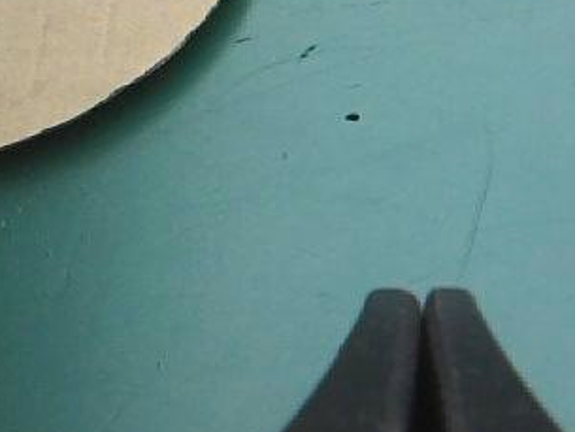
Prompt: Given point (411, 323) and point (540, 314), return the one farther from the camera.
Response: point (540, 314)

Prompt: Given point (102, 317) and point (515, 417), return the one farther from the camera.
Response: point (102, 317)

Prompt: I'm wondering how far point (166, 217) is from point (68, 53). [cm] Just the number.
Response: 5.7

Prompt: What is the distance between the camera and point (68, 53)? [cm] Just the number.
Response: 26.4

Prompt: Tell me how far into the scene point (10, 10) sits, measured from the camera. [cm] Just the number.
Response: 27.1

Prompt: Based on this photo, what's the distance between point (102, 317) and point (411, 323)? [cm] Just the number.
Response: 14.5

